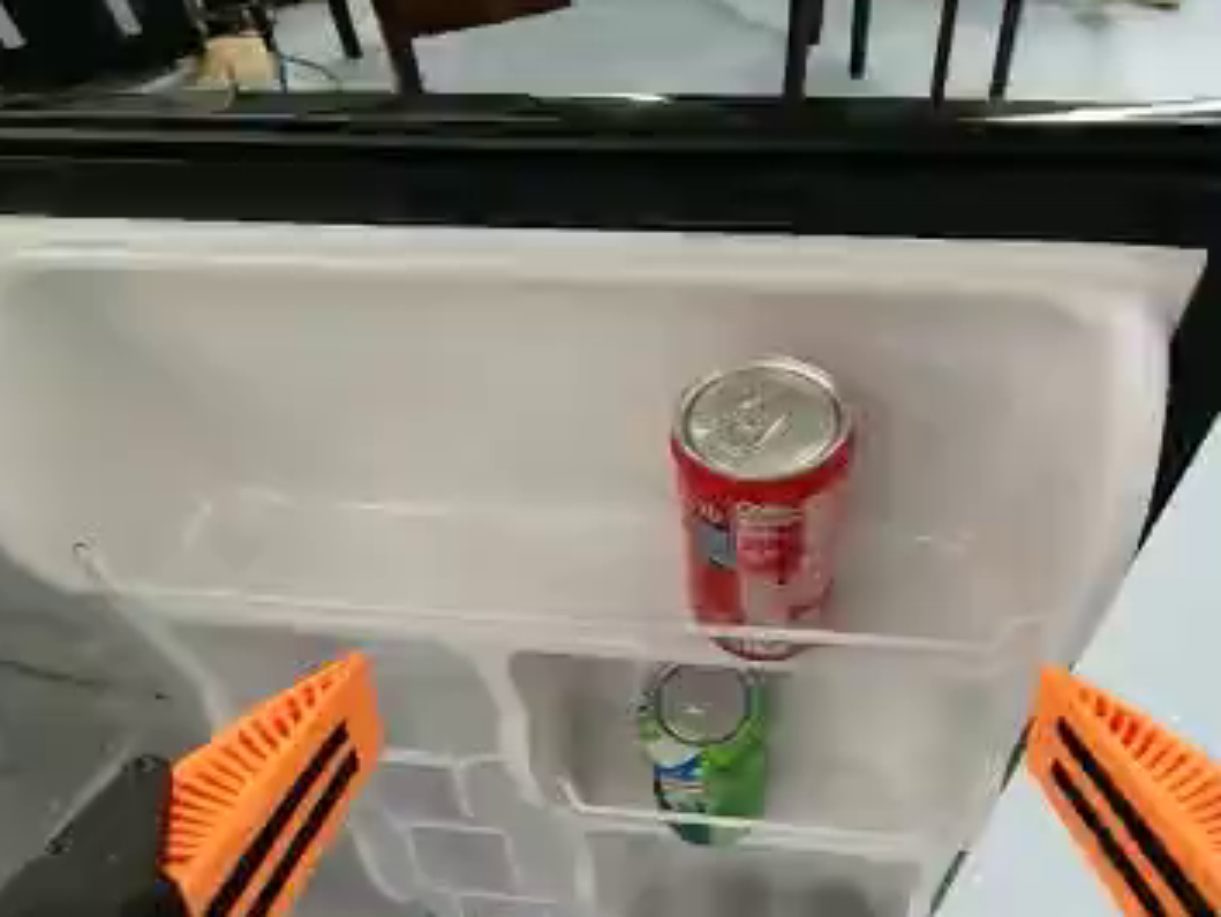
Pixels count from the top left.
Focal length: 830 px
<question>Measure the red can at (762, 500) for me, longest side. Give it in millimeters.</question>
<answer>87 millimeters</answer>
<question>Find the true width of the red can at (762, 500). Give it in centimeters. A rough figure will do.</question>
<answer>5 centimeters</answer>
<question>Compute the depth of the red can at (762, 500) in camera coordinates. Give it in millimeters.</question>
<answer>237 millimeters</answer>
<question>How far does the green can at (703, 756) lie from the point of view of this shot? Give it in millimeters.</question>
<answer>377 millimeters</answer>
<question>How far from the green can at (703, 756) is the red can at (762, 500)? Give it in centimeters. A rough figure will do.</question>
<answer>18 centimeters</answer>
